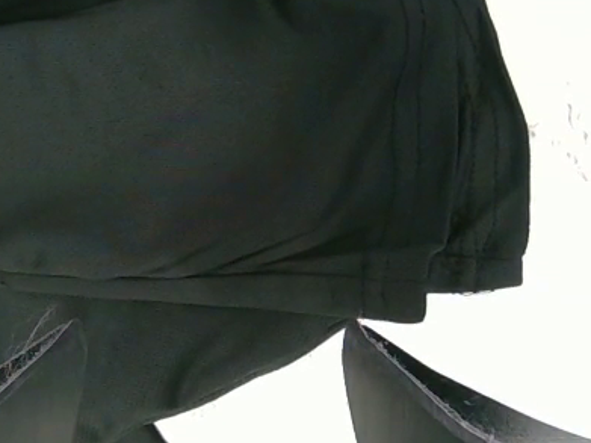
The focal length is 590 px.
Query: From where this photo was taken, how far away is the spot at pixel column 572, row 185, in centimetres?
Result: Maybe 18 centimetres.
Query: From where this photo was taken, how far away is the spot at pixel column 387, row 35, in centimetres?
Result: Maybe 17 centimetres.
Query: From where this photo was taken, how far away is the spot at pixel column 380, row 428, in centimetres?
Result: Maybe 12 centimetres.
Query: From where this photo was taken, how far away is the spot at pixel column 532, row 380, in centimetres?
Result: Maybe 19 centimetres.
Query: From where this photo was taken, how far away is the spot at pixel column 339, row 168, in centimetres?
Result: Maybe 18 centimetres.
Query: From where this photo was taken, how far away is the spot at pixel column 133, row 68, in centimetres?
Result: Maybe 18 centimetres.
